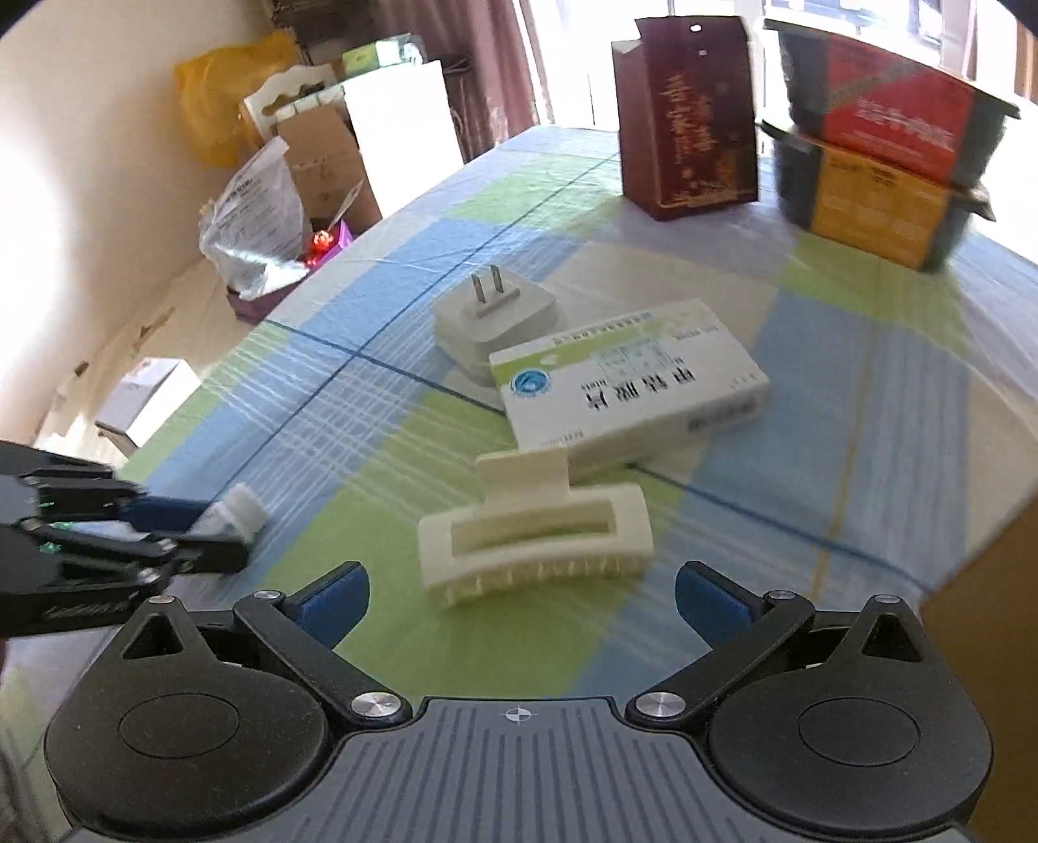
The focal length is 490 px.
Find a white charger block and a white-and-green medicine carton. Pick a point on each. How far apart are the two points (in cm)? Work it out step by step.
White charger block: at (495, 311), depth ~ 25.5 cm
White-and-green medicine carton: at (639, 384), depth ~ 20.9 cm
Offset in the image plane ~ 8.0 cm
Depth offset = 25.5 - 20.9 = 4.6 cm
Distance = sqrt(offset in the image plane**2 + depth offset**2) = sqrt(8.0**2 + 4.6**2) = 9.2 cm
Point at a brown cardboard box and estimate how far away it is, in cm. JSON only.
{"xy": [682, 80], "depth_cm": 25.5}
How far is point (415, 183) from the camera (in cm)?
106.2
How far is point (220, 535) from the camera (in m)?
0.193
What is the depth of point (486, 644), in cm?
17.3
